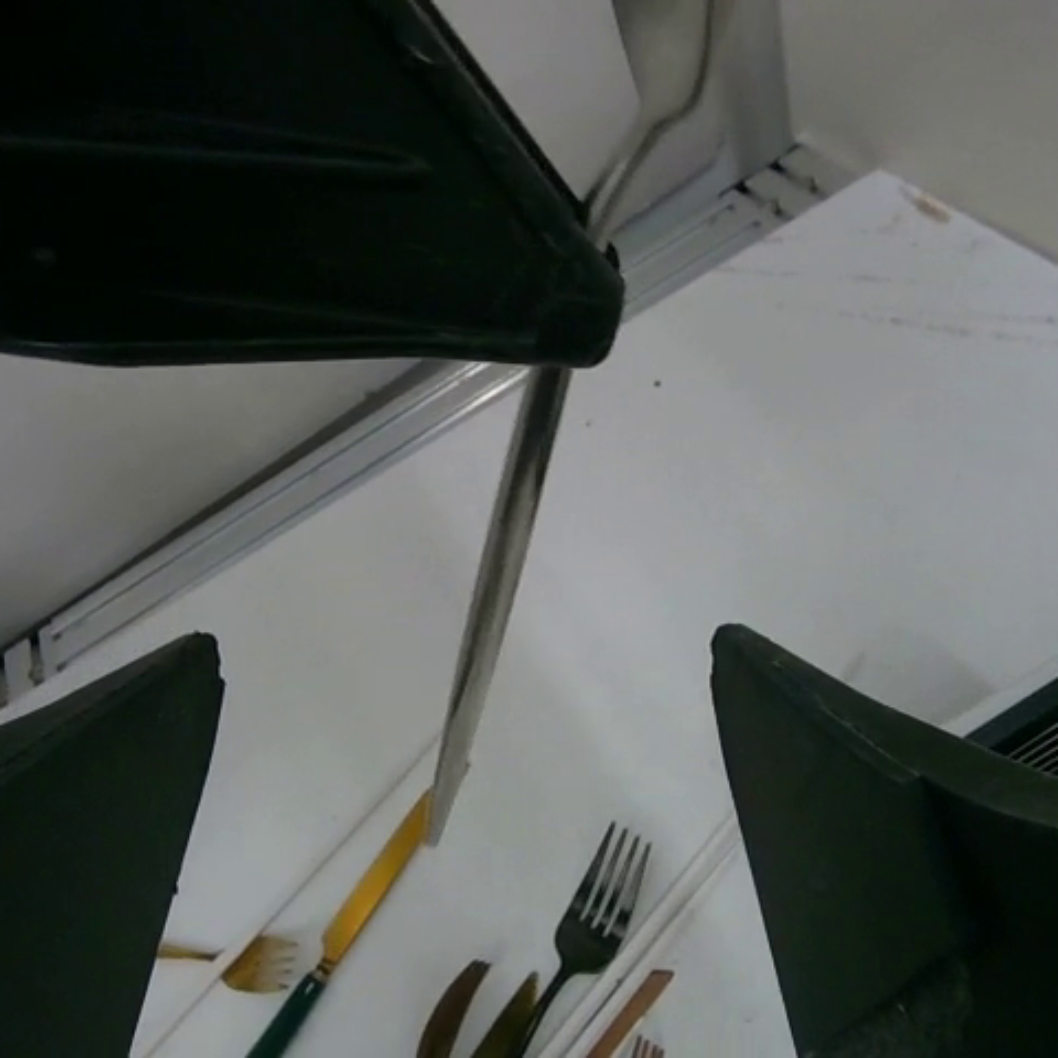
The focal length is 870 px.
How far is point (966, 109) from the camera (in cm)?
47.0
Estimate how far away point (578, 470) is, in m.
0.51
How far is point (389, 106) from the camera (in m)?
0.10
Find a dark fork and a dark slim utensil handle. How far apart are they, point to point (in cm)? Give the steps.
Dark fork: pixel (591, 931), depth: about 36.4 cm
Dark slim utensil handle: pixel (298, 1003), depth: about 38.7 cm
Gap in the image plane: about 13.6 cm
Depth gap = 38.7 - 36.4 = 2.3 cm
Distance = sqrt(gap in the image plane^2 + depth gap^2) = sqrt(13.6^2 + 2.3^2) = 13.8 cm
